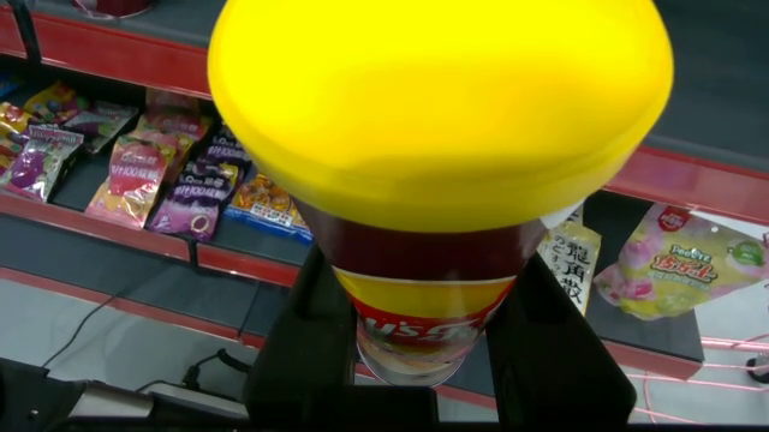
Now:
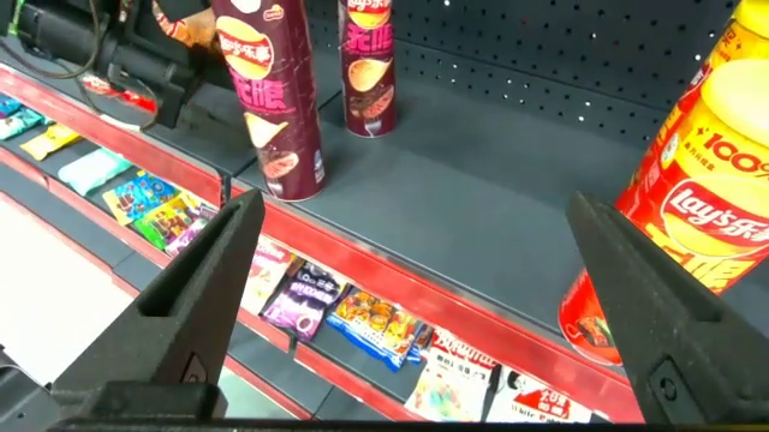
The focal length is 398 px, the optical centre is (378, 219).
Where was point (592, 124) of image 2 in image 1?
out of view
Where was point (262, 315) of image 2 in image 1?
[148, 227]
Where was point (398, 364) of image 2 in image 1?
[309, 237]
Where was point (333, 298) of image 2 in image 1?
[226, 192]
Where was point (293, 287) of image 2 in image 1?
[178, 191]
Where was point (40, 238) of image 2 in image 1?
out of view
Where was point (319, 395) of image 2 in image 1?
[244, 306]
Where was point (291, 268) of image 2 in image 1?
[169, 173]
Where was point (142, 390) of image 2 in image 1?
on the gripper
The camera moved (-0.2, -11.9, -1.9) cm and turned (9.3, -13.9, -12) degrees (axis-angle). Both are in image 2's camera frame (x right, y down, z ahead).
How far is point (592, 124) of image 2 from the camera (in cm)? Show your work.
Same point in image 1: out of view, so can't triangulate
Depth by eye ≈ 47.9 cm
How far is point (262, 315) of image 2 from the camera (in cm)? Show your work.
Same point in image 1: (148, 227)
Lens distortion: small
Corrected for the turn = (148, 227) rotated by (-9.3, 13.9, 12) degrees = (258, 254)
Parallax in y = 254 − 315 = -61 px
Pixels from centre = 254 − 219 = 35 px
Depth = (focal length × move down − pixels from centre × move ahead) ÷ parallax = (398 × (-11.9) − 35 × (-1.9)) ÷ (-61) = (-4736.2 − (-66.5)) ÷ (-61) = -4669.7 ÷ (-61) = 76.6 cm
